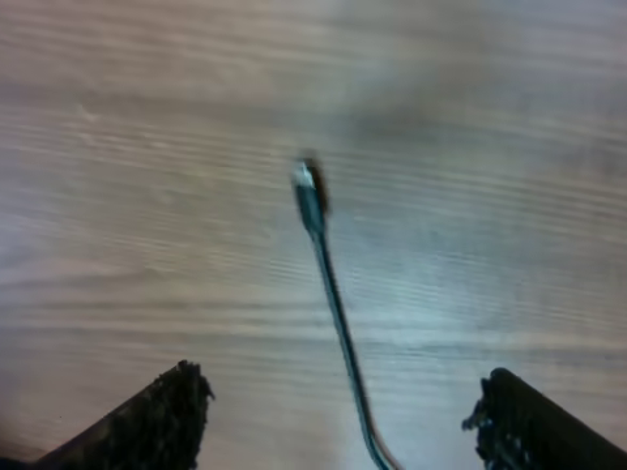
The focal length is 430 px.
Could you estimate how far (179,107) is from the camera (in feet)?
0.605

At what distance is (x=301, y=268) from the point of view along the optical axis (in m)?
0.204

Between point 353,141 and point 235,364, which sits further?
point 235,364

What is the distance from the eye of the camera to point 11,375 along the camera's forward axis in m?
0.308

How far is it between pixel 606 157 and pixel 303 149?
116mm

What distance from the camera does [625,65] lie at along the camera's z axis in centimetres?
13.2

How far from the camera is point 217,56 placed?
0.558ft

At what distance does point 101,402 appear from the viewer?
0.297 metres

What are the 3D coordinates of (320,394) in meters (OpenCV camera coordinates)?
(0.005, 0.090, 0.239)

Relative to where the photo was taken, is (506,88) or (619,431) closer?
(506,88)

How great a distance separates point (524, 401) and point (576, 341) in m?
0.136

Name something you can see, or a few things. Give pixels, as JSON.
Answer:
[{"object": "thin black cable", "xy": [344, 341]}]

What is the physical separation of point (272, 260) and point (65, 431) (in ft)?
0.781

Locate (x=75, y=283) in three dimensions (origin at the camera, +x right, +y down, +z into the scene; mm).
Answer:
(-134, 28, 250)

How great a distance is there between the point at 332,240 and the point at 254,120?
0.203 feet

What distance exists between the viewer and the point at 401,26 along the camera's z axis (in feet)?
0.481

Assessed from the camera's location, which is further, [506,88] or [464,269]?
[464,269]

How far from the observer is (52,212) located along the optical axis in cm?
23.0
